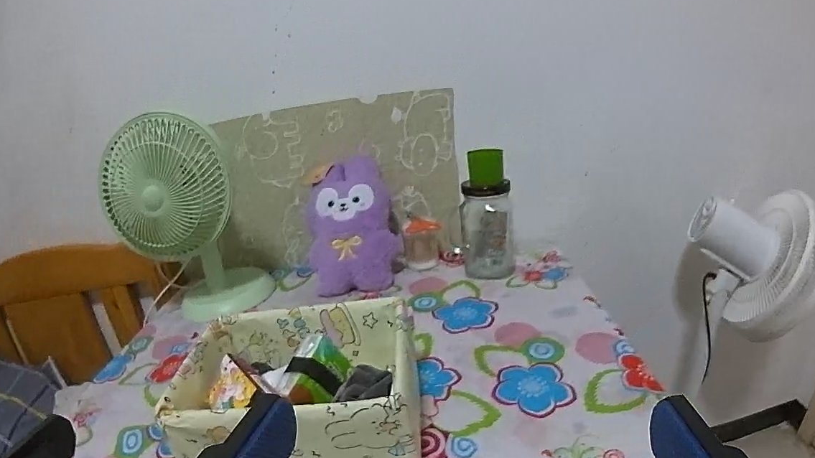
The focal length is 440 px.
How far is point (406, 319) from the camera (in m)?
0.384
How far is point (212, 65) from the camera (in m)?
0.606
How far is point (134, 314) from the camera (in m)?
0.728
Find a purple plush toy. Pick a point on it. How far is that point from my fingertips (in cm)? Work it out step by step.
Where the fingertips would meet: at (475, 396), depth ≈ 12.9 cm
Purple plush toy: at (352, 228), depth ≈ 63.3 cm
Ahead = object depth - fingertip depth = 63.3 - 12.9 = 50.4 cm
Right of the fingertips ≈ -17.7 cm
Down from the fingertips ≈ -10.4 cm
Total distance = √(ahead² + right² + down²) = √(50.4² + (-17.7)² + (-10.4)²) = 54.4 cm
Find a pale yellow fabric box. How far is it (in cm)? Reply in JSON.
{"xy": [361, 444], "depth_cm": 28.0}
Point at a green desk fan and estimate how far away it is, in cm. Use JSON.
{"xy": [171, 199], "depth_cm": 47.4}
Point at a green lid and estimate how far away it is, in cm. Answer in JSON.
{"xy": [486, 168], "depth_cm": 60.6}
